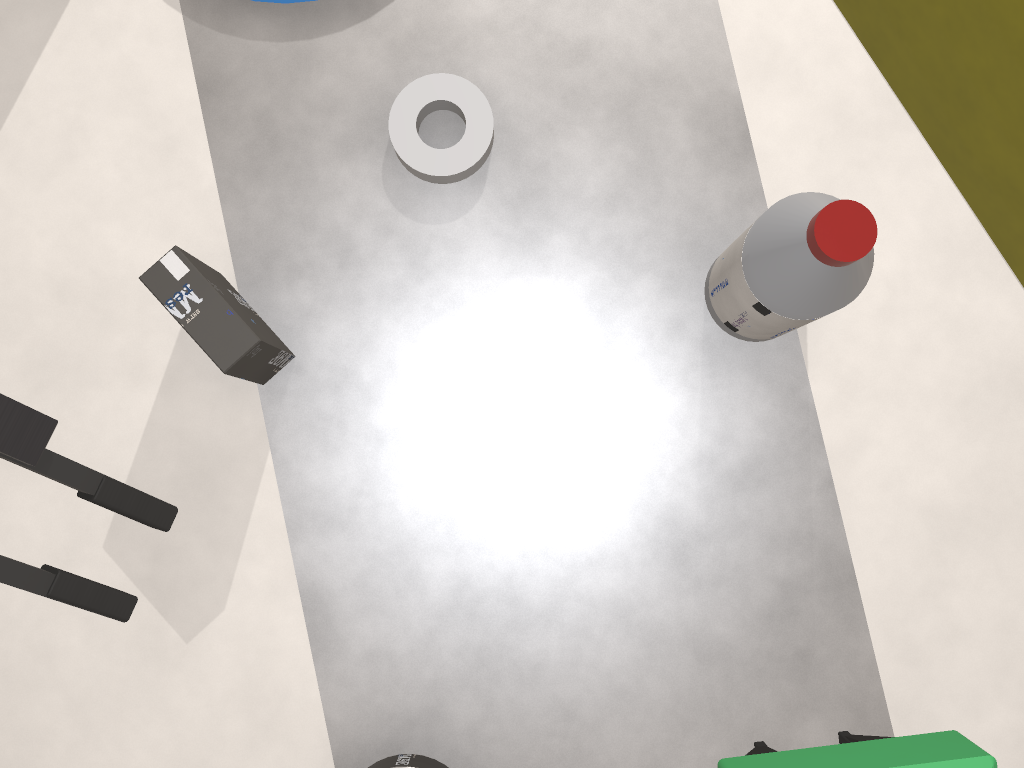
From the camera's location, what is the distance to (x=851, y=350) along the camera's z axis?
66.8cm

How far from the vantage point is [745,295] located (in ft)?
1.884

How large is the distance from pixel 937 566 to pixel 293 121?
0.505 metres

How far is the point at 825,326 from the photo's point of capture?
0.669 m

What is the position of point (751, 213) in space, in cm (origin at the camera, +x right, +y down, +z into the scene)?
(15.6, -11.1, 67.4)

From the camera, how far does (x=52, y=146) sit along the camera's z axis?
676mm

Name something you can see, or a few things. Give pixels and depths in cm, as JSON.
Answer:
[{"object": "box", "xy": [216, 317], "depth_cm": 57.4}]

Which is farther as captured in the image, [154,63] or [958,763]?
[154,63]

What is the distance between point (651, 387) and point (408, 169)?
21.1 centimetres

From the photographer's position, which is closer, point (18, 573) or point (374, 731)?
point (18, 573)

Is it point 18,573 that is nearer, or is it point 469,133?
point 18,573

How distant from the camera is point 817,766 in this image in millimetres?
428

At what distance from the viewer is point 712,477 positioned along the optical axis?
0.662 m

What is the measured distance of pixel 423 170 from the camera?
25.82 inches

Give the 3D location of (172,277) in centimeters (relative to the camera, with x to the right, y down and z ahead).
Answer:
(-18.9, -5.9, 57.6)

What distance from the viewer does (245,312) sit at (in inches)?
24.21

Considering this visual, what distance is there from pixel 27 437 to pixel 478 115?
367 millimetres

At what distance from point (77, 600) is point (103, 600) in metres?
0.012
